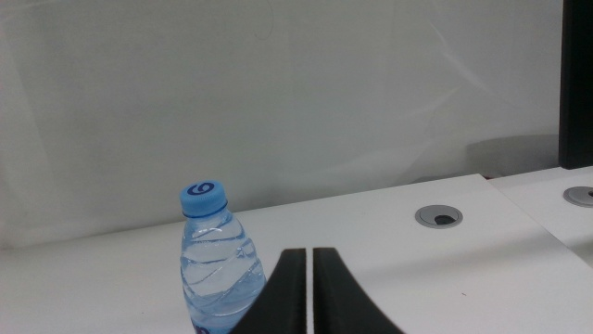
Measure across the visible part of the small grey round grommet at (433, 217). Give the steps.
Actual size ≈ 5.6 cm
Edge pixels: (415, 217), (462, 217)
Apparent size = 462 - 415 = 47 px
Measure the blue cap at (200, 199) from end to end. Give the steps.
Actual size ≈ 2.9 cm
Edge pixels: (181, 205), (224, 192)
Apparent size = √((224 - 181)² + (205 - 192)²) = 45 px
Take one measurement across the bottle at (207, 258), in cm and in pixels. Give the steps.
Actual size ≈ 5.5 cm
Edge pixels: (180, 266), (254, 246)
Apparent size = √((254 - 180)² + (266 - 246)²) = 77 px
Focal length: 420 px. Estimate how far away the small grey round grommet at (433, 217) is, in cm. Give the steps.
Distance from the camera = focal length · actual size / apparent size = 420 · 5.6 / 47 = 50.0 cm
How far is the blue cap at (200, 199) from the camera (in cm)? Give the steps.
Distance from the camera = focal length · actual size / apparent size = 420 · 2.9 / 45 = 27.1 cm
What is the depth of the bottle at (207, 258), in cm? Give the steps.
Distance from the camera = focal length · actual size / apparent size = 420 · 5.5 / 77 = 30.0 cm
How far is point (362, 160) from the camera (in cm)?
63.2
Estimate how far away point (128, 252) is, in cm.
55.8
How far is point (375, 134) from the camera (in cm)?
61.8
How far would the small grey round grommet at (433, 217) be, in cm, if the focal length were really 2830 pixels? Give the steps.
Distance from the camera = focal length · actual size / apparent size = 2830 · 5.6 / 47 = 337.2 cm
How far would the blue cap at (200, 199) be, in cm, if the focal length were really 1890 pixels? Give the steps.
Distance from the camera = focal length · actual size / apparent size = 1890 · 2.9 / 45 = 121.8 cm
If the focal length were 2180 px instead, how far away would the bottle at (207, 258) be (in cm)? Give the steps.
Distance from the camera = focal length · actual size / apparent size = 2180 · 5.5 / 77 = 155.7 cm
